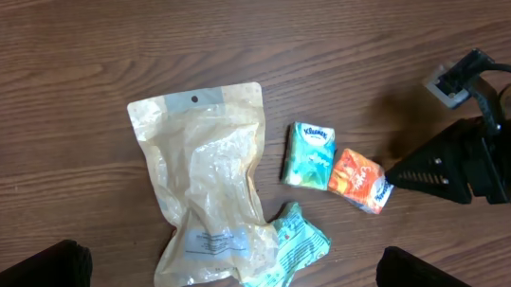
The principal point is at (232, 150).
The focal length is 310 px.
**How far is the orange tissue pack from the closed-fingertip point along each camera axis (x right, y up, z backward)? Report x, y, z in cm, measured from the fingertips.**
(15.1, -0.3, -27.0)

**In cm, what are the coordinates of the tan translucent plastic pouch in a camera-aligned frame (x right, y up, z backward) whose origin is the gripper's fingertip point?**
(-3.6, 6.1, -24.5)

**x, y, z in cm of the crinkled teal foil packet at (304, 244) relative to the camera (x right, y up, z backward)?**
(8.3, -10.7, -34.9)

